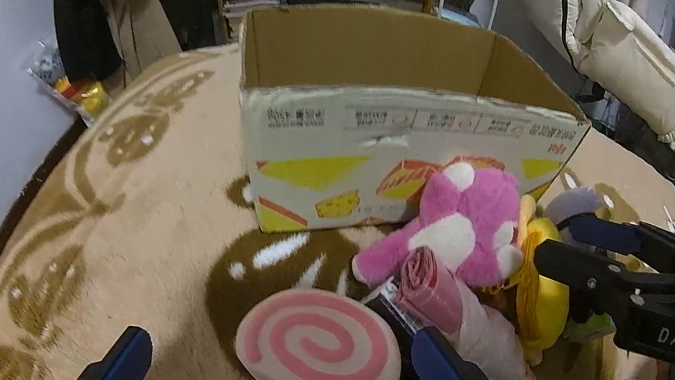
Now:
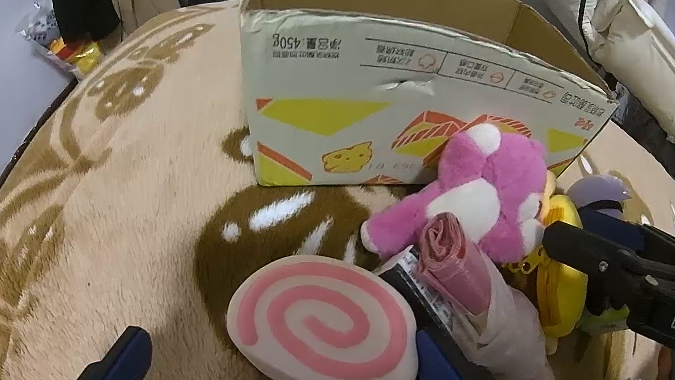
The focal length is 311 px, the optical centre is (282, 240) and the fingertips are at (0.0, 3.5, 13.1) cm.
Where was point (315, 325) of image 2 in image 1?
[310, 346]
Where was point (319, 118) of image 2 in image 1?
[310, 173]
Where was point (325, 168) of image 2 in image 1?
[318, 215]
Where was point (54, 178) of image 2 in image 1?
[72, 220]
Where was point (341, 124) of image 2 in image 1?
[329, 178]
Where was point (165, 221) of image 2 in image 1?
[178, 261]
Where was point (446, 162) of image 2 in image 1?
[425, 200]
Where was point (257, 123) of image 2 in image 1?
[257, 179]
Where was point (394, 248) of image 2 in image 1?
[380, 278]
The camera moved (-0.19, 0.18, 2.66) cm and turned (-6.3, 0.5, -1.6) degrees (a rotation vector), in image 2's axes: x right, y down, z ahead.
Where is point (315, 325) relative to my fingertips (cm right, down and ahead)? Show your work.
In image 1: (310, 346)
Lens distortion: too large to triangulate
Estimated depth ≈ 11.1 cm
Right of the camera ≈ 1.2 cm
Down from the camera ≈ 3.2 cm
From the fingertips = (right, down, depth) - fingertips = (1.2, 3.2, 11.1) - (0.0, 3.5, 13.1) = (1.2, -0.3, -2.0) cm
Between the fingers? yes
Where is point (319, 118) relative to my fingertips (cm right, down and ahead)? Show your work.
In image 1: (310, 173)
Lens distortion: too large to triangulate
Estimated depth ≈ 13.7 cm
Right of the camera ≈ 1.7 cm
Down from the camera ≈ -5.7 cm
From the fingertips = (right, down, depth) - fingertips = (1.7, -5.7, 13.7) - (0.0, 3.5, 13.1) = (1.7, -9.2, 0.6) cm
Between the fingers? no
